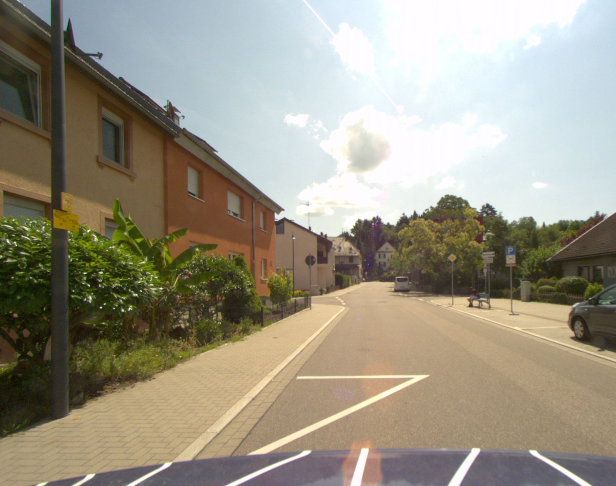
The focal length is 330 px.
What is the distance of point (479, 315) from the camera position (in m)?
14.1

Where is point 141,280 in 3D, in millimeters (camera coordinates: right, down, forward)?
(-2534, 635, 5682)

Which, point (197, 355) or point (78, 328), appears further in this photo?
point (197, 355)

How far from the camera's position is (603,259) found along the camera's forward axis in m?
17.5

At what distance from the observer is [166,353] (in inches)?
287

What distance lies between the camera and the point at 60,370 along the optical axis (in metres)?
5.30

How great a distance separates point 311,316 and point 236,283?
20.9ft

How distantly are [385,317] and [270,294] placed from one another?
890 cm

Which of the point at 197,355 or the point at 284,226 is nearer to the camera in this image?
the point at 197,355

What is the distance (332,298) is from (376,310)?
517 inches

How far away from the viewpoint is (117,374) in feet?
18.0

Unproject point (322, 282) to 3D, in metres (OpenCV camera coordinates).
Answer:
(2.37, 5.39, 44.97)

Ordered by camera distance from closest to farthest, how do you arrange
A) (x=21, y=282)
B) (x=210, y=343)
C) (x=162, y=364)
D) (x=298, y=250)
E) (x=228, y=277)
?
(x=21, y=282), (x=162, y=364), (x=210, y=343), (x=228, y=277), (x=298, y=250)

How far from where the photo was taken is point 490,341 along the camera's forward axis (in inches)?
322

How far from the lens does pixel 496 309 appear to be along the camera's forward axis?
16567mm

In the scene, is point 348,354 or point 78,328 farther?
point 348,354

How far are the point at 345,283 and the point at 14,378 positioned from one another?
46936 mm

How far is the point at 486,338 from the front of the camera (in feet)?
28.3

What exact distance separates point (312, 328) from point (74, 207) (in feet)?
23.5

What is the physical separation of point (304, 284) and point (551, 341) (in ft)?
109

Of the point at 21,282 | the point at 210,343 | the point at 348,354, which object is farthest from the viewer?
the point at 210,343

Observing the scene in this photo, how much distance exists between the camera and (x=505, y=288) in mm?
26100

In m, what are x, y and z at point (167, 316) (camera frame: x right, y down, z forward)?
(-3.02, 1.67, 7.80)
